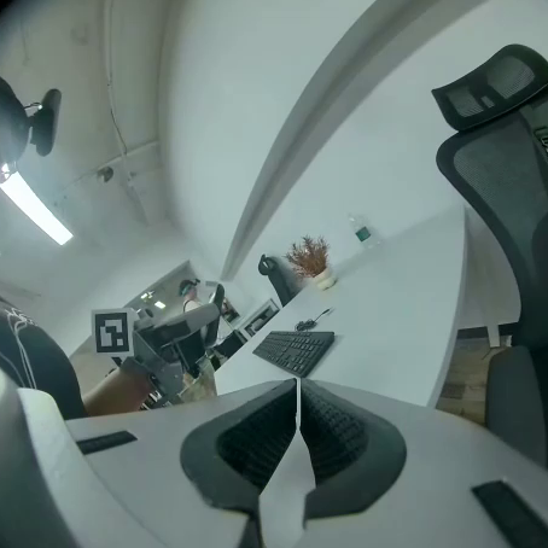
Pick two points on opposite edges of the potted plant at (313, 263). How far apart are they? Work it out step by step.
Actual span ≈ 17.4 cm
Edge pixels: (298, 274), (328, 254)
Apparent span = sqrt((328 - 298)^2 + (274 - 254)^2) = 36 px
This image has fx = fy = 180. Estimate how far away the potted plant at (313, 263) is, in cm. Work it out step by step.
Depth = focal length * actual span / apparent span = 180 * 17.4 / 36 = 87.0 cm
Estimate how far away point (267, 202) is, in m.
1.275
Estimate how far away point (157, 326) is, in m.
0.209
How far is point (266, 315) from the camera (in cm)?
217.7
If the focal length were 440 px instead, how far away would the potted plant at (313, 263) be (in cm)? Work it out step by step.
Depth = focal length * actual span / apparent span = 440 * 17.4 / 36 = 212.7 cm
